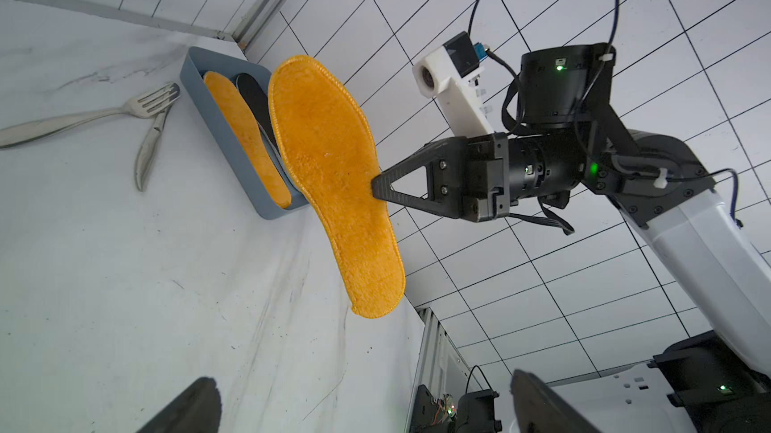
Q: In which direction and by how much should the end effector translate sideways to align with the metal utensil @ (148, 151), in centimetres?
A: About 24.7 cm left.
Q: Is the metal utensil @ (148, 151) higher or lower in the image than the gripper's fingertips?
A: The metal utensil @ (148, 151) is higher in the image.
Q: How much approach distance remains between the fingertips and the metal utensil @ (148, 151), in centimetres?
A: I'd say 28.7 cm.
